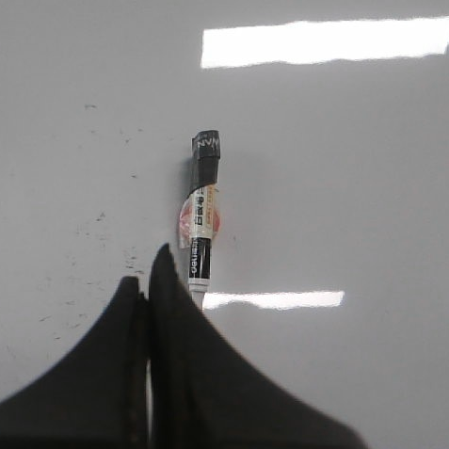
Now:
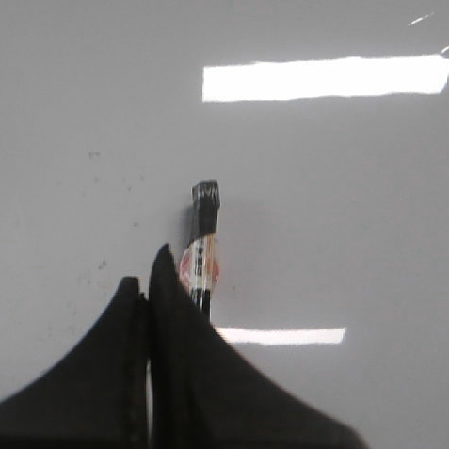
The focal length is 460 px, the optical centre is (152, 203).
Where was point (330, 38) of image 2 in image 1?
out of view
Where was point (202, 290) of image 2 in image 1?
[203, 240]
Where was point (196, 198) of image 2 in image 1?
[196, 148]
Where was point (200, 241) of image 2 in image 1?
[201, 191]
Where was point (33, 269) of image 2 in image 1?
[31, 221]
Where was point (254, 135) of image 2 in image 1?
[255, 85]
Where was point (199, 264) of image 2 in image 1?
[199, 214]
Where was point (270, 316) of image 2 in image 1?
[269, 266]
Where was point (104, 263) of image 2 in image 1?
[102, 215]
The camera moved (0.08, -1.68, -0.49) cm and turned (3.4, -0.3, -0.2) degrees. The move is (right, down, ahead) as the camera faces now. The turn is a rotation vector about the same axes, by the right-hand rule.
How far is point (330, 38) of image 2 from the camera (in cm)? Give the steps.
In image 1: out of view, so can't triangulate
Depth: about 41.7 cm
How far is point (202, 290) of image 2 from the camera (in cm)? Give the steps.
In image 1: (203, 240)
Lens distortion: small
Without the rotation = (203, 240) rotated by (-3.4, 0.3, 0.2) degrees = (206, 268)
Shift in y = 268 - 290 = -22 px
Pixels from centre = 268 - 203 = 65 px
Depth = (focal length * move down - pixels from centre * move ahead) / shift = (460 * (-1.68) - 65 * (-0.49)) / (-22) = (-772.8 - (-31.85)) / (-22) = -740.95 / (-22) = 33.7 cm
